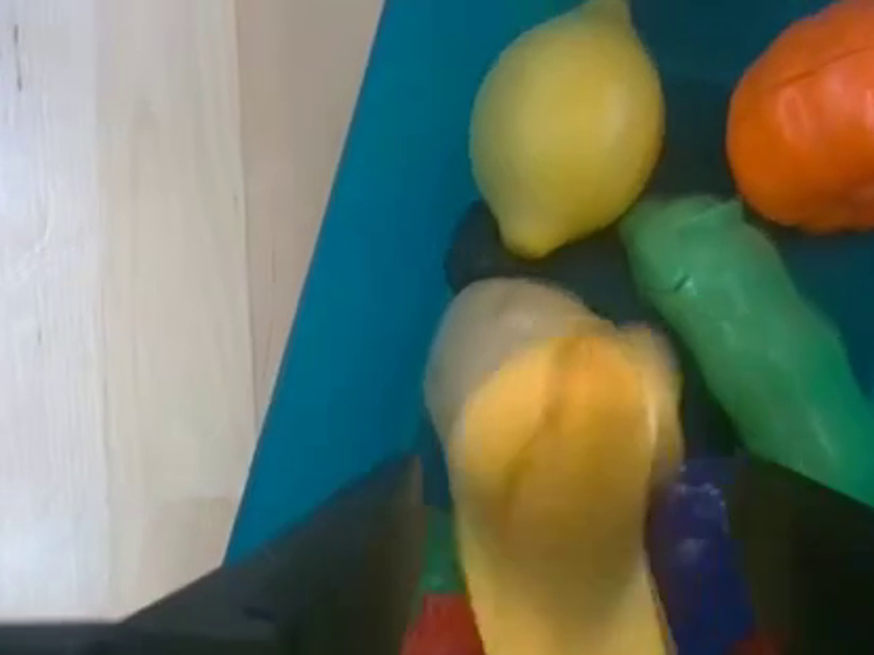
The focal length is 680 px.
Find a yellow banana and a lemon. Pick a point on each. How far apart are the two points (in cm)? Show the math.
Yellow banana: pixel (561, 506), depth ≈ 10.0 cm
Lemon: pixel (567, 127), depth ≈ 14.1 cm
Difference across the image ≈ 7.1 cm
Depth difference = 14.1 - 10.0 = 4.1 cm
Total distance = √(difference across the image² + depth difference²) = √(7.1² + 4.1²) = 8.2 cm
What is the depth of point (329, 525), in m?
0.07
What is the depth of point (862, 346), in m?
0.16
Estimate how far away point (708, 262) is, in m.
0.15
